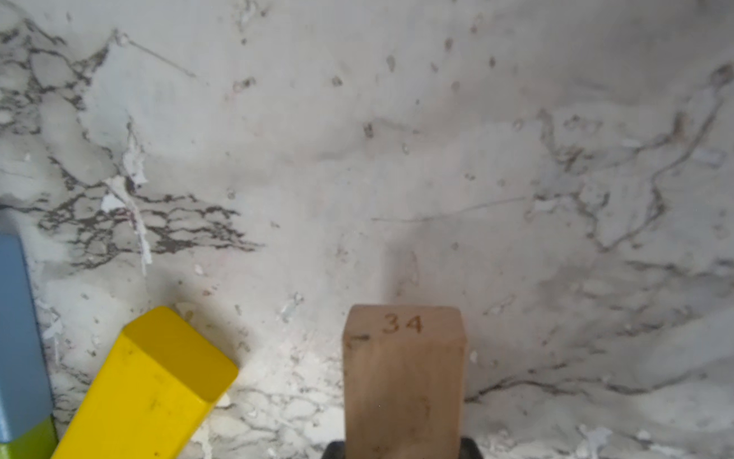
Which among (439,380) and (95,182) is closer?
(439,380)

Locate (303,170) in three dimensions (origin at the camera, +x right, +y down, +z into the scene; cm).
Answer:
(-1.5, -1.3, 9.4)

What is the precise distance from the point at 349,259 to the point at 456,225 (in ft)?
0.09

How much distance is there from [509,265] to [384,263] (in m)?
0.03

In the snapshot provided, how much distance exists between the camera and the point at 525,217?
8.3 cm

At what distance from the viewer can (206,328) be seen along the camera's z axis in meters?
0.11

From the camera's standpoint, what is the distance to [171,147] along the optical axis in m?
0.10

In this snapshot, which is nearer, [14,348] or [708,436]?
[708,436]

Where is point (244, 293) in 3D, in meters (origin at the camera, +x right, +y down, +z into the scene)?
(-0.034, 0.017, 0.106)

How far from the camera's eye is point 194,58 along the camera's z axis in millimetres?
94

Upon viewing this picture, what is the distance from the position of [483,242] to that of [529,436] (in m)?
0.05

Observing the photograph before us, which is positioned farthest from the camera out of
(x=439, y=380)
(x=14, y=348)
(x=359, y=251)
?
(x=14, y=348)

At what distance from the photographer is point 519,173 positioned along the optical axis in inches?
3.19

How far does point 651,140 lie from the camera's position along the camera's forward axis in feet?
0.24

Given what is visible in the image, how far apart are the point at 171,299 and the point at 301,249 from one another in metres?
0.04

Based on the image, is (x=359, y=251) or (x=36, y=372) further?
(x=36, y=372)

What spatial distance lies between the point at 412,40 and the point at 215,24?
1.80 inches

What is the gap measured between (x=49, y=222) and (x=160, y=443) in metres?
0.07

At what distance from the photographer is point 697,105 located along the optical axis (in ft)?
0.23

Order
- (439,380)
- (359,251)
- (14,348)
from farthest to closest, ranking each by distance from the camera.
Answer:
(14,348) > (359,251) > (439,380)

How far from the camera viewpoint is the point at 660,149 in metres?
0.07

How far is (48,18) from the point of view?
0.10m

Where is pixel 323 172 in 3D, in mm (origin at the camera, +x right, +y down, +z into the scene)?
(-10, -13, 92)
